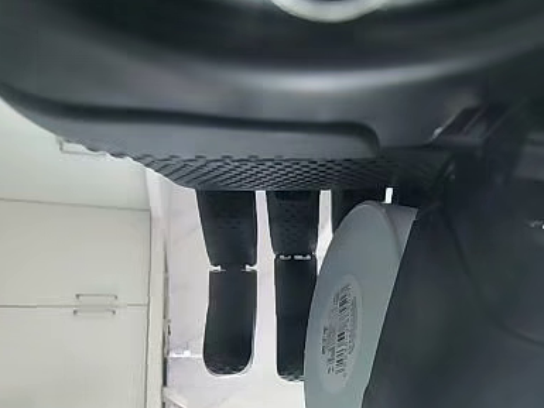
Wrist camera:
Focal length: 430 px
The surface at <290, 294> is farther from the camera than the surface at <421, 285> by 8.7 cm.
From where the picture was taken, the surface at <235, 171> is about 9.0 cm away.
The direct distance between the surface at <168, 146> and the surface at <421, 285> works out to 4.5 cm.
The depth of the surface at <267, 182> minus the depth of the surface at <168, 146> comes out to 2.8 cm.
